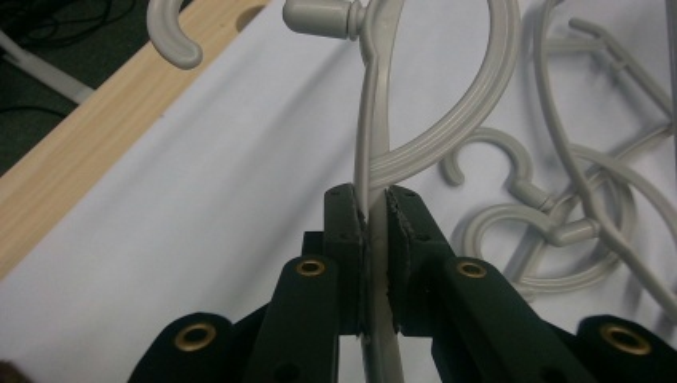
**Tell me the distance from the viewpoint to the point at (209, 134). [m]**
0.284 m

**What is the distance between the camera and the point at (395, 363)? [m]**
0.085 m

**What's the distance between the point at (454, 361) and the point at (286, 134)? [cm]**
23.9 cm

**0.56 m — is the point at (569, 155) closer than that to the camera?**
Yes

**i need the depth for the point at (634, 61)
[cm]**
28.9 cm

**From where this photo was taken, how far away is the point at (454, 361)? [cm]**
6.3 cm

